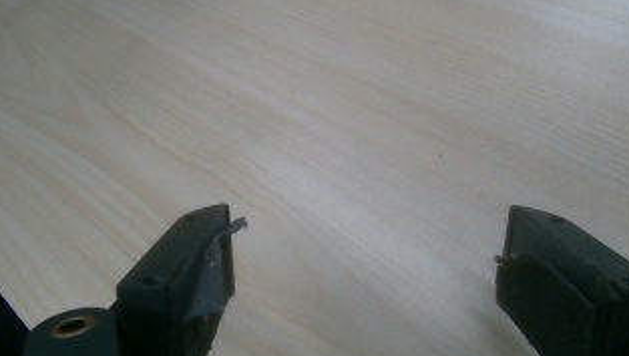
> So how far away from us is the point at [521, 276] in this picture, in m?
0.085
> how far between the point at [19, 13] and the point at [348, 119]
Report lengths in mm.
200
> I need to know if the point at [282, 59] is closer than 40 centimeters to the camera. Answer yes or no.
yes
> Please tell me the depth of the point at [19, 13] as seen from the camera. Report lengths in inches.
9.5
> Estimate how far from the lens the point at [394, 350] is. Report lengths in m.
0.115
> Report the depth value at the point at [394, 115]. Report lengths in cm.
15.6
